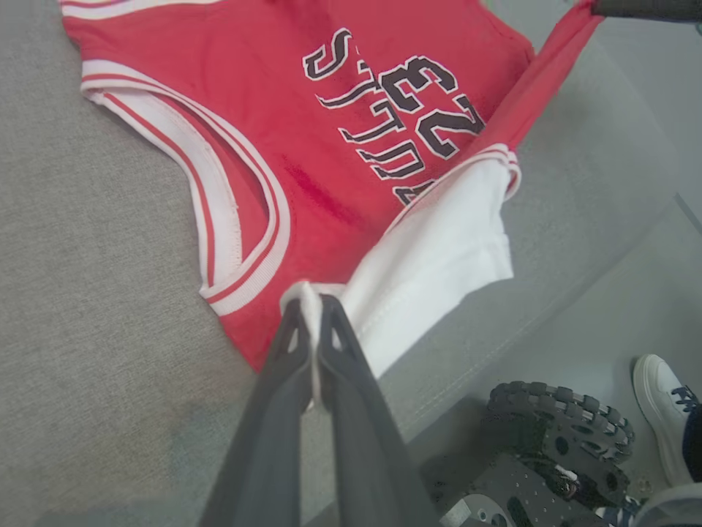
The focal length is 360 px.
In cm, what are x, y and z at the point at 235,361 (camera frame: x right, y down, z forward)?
(-6.1, 5.2, 18.4)

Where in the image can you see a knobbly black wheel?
[556,432]

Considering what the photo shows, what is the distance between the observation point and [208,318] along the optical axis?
0.598 ft

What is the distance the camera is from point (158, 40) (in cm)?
21.1

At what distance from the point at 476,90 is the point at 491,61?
0.164 ft

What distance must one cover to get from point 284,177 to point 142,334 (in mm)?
117

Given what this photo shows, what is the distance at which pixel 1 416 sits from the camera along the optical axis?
0.131 meters

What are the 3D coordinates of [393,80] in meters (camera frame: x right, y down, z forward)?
(0.033, -0.141, 0.283)

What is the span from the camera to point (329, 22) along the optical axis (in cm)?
26.8

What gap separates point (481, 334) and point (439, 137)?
14.8 centimetres

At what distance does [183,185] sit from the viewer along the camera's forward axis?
0.642 ft

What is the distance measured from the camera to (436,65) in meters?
0.310

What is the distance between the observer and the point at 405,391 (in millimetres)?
220

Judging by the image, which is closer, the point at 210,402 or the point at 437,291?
the point at 437,291

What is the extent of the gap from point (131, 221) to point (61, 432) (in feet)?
0.341

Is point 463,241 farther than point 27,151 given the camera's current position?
No

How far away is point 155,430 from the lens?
158mm

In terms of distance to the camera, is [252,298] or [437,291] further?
[252,298]
